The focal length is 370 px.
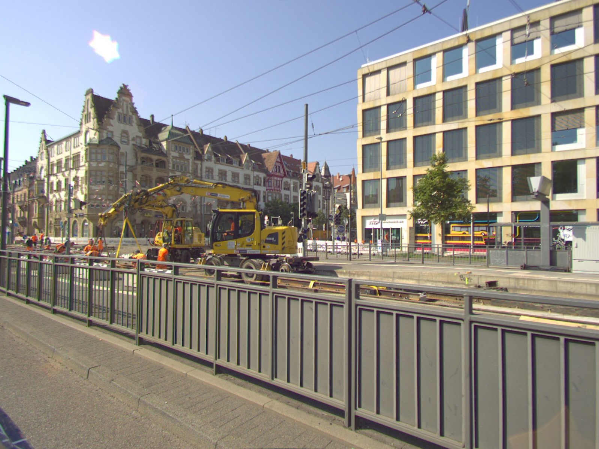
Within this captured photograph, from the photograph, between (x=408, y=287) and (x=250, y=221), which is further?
(x=250, y=221)

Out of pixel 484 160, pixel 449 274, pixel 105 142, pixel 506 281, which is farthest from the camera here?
pixel 105 142

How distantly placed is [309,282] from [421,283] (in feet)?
13.6

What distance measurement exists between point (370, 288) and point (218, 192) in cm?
845

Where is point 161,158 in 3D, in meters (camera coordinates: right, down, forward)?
(-23.71, -11.01, 63.13)

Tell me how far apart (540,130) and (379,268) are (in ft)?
74.3

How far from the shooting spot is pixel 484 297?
35.8ft

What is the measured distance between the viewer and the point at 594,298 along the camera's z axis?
10.2 meters

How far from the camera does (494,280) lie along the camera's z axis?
38.3 ft

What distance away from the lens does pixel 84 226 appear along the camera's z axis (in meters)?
59.7

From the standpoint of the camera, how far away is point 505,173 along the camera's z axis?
31644 mm

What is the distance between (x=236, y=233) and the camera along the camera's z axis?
15.5 meters

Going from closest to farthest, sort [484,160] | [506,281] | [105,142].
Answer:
[506,281], [484,160], [105,142]

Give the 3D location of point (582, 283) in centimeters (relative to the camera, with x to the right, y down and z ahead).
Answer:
(758, 153, 1033)

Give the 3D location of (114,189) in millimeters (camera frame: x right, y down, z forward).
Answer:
(-29276, -5314, 57889)

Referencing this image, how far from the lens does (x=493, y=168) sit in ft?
106

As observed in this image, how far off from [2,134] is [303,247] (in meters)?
12.6

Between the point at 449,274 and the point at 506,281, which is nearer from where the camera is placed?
the point at 506,281

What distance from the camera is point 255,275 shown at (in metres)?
14.9

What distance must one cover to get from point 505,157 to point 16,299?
33.9 metres

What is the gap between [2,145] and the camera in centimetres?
886

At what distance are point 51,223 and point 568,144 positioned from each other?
78460mm

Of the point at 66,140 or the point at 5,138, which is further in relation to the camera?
the point at 66,140
